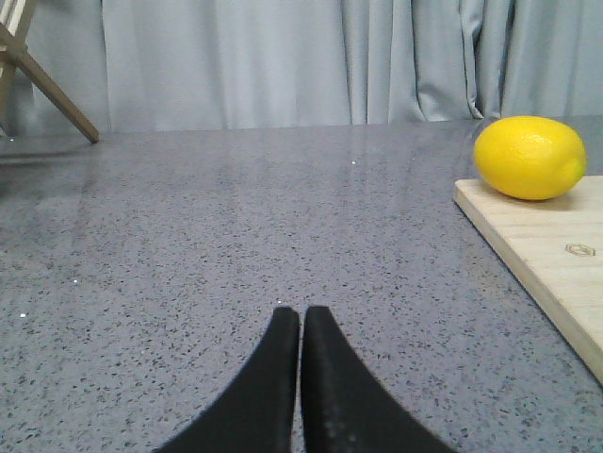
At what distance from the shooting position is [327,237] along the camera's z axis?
0.370m

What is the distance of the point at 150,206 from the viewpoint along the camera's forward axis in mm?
447

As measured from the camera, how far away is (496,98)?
2.379 feet

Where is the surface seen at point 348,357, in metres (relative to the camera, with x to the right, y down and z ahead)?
(0.009, 0.028, 0.087)

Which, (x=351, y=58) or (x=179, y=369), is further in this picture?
(x=351, y=58)

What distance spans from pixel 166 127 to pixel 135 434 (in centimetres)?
59.9

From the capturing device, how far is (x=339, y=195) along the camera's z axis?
454mm

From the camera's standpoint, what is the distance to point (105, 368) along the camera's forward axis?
0.241 metres

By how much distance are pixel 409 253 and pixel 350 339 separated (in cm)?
10.8

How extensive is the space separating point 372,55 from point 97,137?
16.66 inches

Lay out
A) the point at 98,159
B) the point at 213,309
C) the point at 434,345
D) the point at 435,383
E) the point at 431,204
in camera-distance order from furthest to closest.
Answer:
the point at 98,159 > the point at 431,204 > the point at 213,309 > the point at 434,345 > the point at 435,383

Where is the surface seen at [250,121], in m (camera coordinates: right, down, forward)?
(-0.083, -0.139, 0.744)

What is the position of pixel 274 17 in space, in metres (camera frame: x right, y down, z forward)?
(-0.040, -0.278, 0.684)

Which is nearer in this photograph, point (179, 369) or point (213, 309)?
point (179, 369)

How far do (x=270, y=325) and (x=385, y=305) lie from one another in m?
0.189

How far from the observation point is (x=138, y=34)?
2.227 ft

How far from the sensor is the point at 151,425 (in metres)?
0.206

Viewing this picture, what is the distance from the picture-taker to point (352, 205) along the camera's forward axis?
430mm

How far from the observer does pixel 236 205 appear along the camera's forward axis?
1.447ft

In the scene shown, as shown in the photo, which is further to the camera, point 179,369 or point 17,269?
point 17,269

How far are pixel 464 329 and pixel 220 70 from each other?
1.886 ft

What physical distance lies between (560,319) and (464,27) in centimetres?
53.0

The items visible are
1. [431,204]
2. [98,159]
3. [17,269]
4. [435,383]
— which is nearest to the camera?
[435,383]
